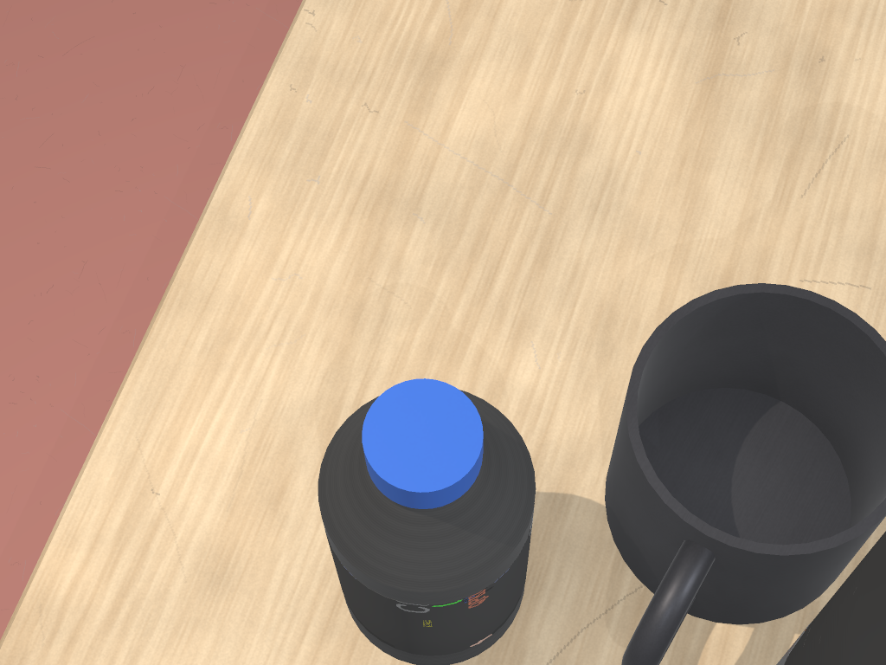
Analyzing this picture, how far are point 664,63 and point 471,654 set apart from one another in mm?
234

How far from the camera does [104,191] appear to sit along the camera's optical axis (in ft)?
4.498

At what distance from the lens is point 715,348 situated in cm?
48.5

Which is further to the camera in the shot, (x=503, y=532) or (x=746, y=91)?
(x=746, y=91)

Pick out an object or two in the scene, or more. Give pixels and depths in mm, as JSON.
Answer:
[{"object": "bottle", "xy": [429, 520], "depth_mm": 391}]

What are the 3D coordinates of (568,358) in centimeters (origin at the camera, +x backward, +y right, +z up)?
(-52.7, 4.3, -0.9)

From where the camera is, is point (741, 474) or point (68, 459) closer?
point (741, 474)

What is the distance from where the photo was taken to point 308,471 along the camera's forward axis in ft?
1.677

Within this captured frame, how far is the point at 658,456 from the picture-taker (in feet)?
1.663

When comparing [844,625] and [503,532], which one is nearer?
[844,625]

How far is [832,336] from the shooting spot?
0.460m

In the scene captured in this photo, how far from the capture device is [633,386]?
43.9cm

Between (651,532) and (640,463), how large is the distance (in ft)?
0.104

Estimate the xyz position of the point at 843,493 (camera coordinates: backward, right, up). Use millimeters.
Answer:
(-501, 130, -52)

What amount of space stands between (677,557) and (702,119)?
19.7cm

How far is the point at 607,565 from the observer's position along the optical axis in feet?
1.628

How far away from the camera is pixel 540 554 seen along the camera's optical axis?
49.8cm

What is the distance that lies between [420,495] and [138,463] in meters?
0.167
